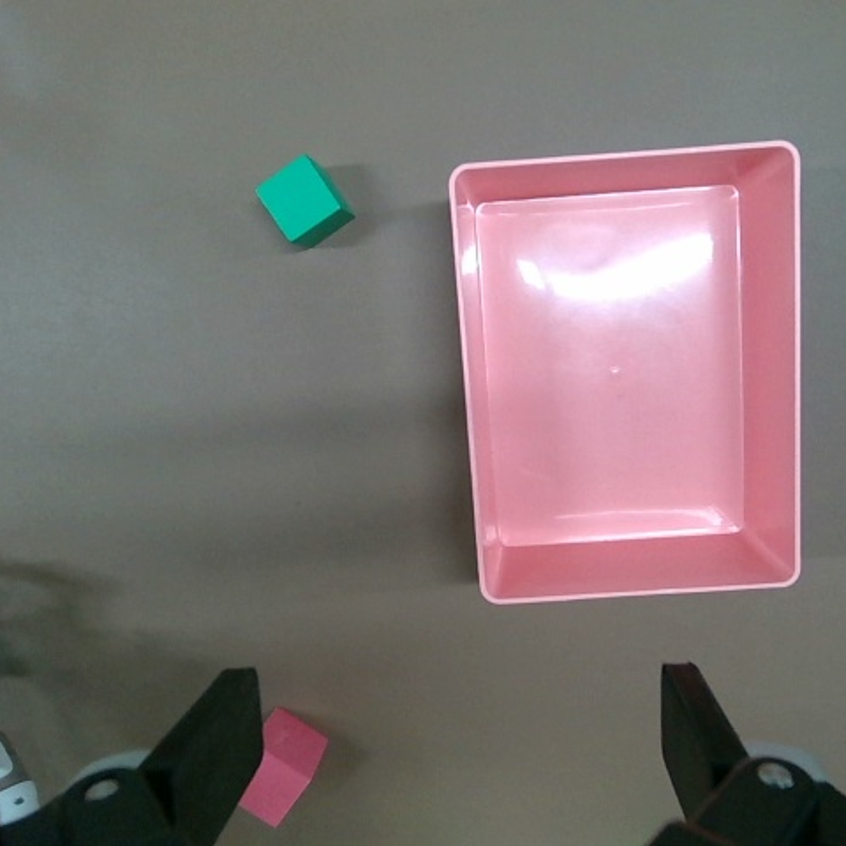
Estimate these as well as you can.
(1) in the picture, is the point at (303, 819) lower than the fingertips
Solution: yes
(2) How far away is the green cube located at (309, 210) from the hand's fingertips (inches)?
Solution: 17.5 inches
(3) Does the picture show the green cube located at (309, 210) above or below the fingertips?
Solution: above
